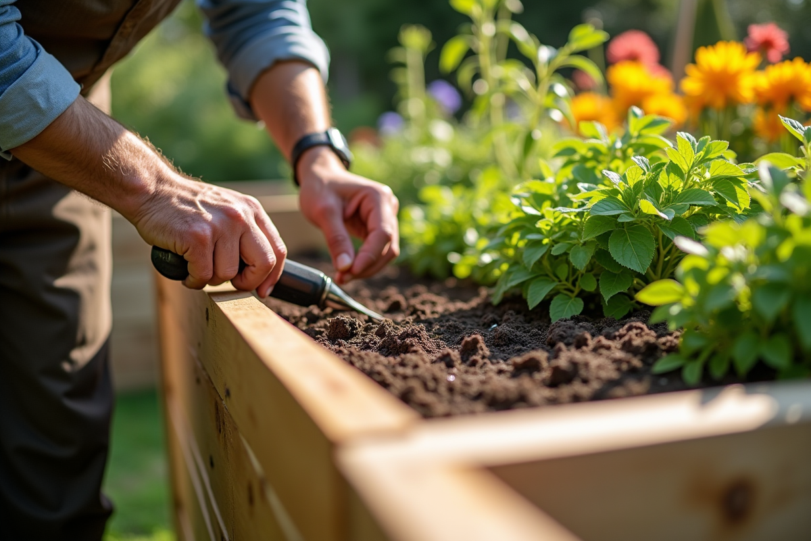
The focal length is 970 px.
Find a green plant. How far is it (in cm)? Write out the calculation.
Location: (615, 216)
Endpoints: (493, 296), (726, 150)
Size in pixels = sqrt((726 - 493)^2 + (296 - 150)^2) = 275 px
Real size: about 23.8 cm
Depth = focal length * real size / size in pixels = 970 * 23.8 / 275 = 83.9 cm
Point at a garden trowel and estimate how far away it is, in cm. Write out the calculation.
Location: (286, 286)
Endpoints: (151, 257), (382, 317)
Size in pixels = sqrt((382 - 151)^2 + (317 - 257)^2) = 239 px
Real size: about 23.5 cm
Depth = focal length * real size / size in pixels = 970 * 23.5 / 239 = 95.4 cm
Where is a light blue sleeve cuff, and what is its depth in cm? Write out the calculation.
Location: (268, 57)
Endpoints: (228, 86), (317, 35)
Size in pixels = sqrt((317 - 228)^2 + (86 - 35)^2) = 103 px
Real size: about 12.3 cm
Depth = focal length * real size / size in pixels = 970 * 12.3 / 103 = 115.8 cm
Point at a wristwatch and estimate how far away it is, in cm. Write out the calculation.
Location: (321, 140)
Endpoints: (290, 155), (345, 142)
Size in pixels = sqrt((345 - 290)^2 + (155 - 142)^2) = 57 px
Real size: about 6.5 cm
Depth = focal length * real size / size in pixels = 970 * 6.5 / 57 = 110.6 cm
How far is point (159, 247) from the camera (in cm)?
84.9
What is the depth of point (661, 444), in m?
0.562
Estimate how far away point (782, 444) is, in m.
0.585
